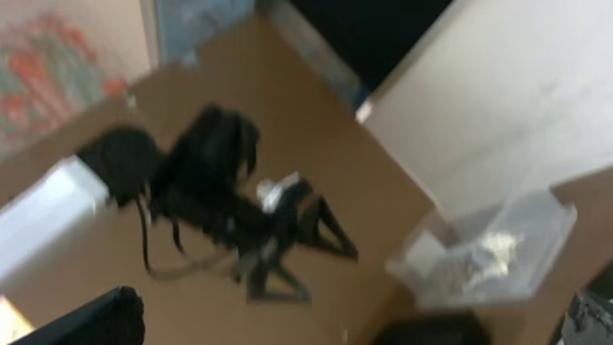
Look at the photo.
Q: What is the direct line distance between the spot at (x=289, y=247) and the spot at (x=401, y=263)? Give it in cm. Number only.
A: 41.4
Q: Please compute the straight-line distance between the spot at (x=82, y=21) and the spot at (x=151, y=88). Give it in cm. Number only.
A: 164.5
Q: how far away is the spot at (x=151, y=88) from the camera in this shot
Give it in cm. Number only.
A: 105.2
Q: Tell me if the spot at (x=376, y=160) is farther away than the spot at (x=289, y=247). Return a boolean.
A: true
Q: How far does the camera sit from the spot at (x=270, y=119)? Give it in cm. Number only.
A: 109.9
